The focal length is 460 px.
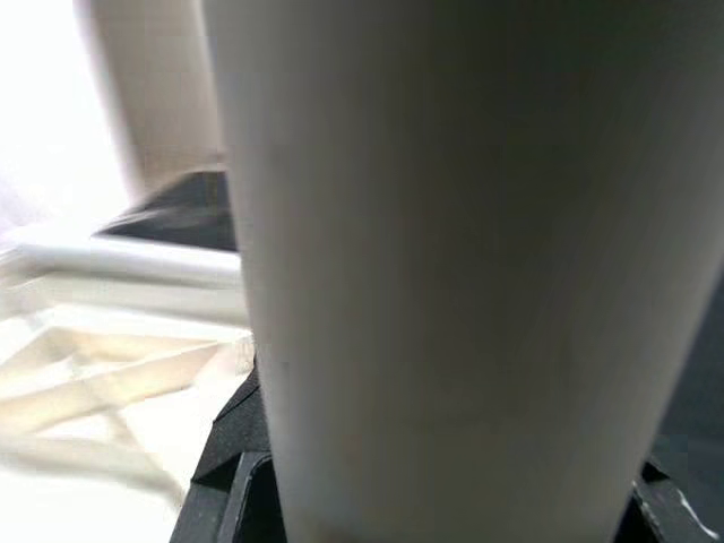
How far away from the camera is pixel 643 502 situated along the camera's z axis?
61mm

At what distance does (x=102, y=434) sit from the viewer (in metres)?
0.191

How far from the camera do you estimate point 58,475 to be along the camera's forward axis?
0.175 meters

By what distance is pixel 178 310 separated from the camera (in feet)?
0.869

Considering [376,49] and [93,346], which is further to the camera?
[93,346]

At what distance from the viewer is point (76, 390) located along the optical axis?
0.713 feet

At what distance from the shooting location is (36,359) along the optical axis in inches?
9.32

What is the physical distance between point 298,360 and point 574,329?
0.030 m

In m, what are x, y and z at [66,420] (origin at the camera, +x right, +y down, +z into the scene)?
(-0.132, 0.068, 0.201)

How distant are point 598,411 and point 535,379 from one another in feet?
0.034

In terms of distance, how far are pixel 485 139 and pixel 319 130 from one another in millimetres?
15

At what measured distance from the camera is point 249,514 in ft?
0.193

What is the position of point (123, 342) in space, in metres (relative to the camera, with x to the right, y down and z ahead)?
(-0.128, 0.041, 0.243)

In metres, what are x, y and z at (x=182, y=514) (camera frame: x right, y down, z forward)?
(-0.023, 0.032, 0.058)

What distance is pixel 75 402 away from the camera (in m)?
0.211

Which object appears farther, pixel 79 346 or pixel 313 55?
pixel 79 346

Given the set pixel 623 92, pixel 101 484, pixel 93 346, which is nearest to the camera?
pixel 623 92

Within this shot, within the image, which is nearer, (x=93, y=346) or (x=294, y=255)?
(x=294, y=255)

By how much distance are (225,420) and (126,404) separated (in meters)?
0.166

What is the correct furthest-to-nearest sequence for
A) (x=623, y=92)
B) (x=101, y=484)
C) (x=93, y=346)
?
(x=93, y=346), (x=101, y=484), (x=623, y=92)

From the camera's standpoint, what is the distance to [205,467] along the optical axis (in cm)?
6.3

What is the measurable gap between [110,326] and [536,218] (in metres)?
0.263
